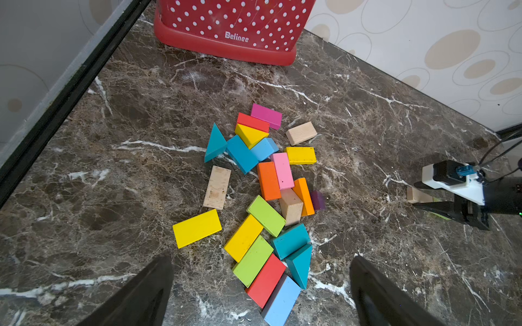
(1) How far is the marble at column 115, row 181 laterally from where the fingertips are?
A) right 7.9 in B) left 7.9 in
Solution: B
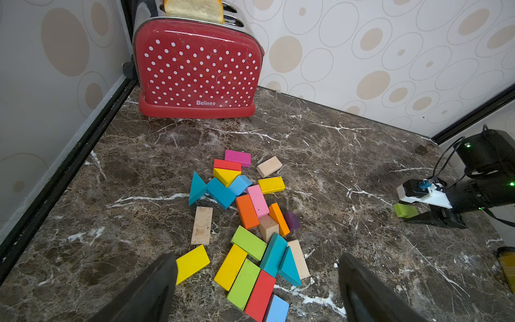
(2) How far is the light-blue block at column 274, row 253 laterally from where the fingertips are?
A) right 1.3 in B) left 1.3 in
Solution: A
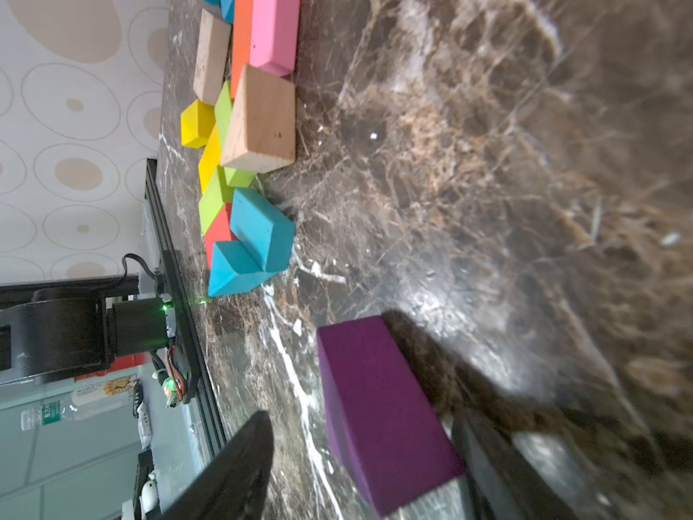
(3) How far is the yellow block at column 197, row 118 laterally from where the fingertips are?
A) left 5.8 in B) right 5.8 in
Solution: A
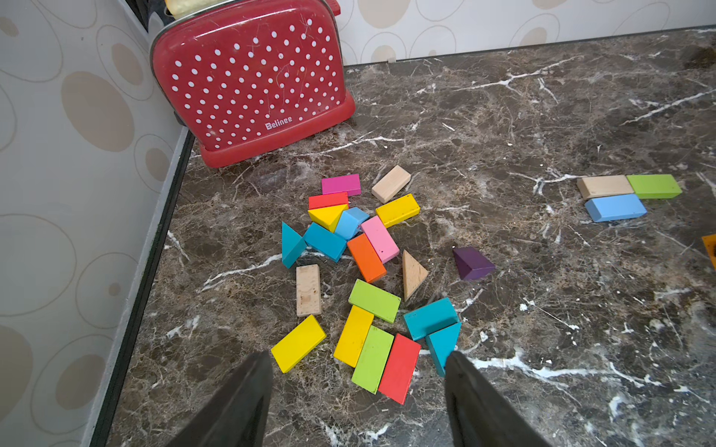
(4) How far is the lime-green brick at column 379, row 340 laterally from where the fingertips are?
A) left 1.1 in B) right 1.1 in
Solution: B
